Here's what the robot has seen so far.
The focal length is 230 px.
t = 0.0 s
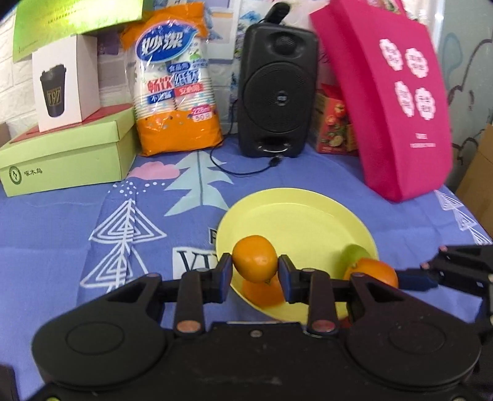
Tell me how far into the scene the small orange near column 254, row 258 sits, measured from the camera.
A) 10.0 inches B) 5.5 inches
B
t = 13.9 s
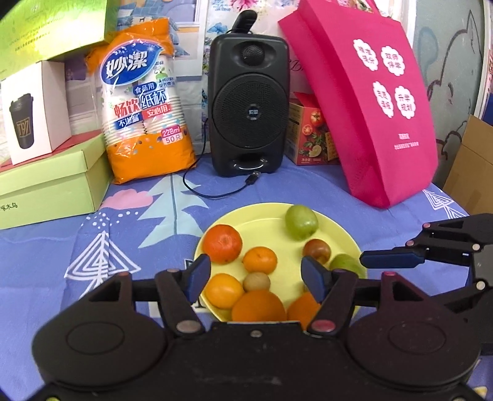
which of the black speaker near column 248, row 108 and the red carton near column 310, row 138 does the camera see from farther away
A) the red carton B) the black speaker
A
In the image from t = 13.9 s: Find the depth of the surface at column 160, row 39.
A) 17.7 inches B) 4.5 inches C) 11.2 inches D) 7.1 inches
C
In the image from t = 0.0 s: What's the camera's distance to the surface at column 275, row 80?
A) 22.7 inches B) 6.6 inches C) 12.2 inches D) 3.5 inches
C
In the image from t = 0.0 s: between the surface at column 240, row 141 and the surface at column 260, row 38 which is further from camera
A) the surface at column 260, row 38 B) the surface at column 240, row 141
B
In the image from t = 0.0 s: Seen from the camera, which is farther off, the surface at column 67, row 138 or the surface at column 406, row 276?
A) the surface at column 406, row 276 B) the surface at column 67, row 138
B
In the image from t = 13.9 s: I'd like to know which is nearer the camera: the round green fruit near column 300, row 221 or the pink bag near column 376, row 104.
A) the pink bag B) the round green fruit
B
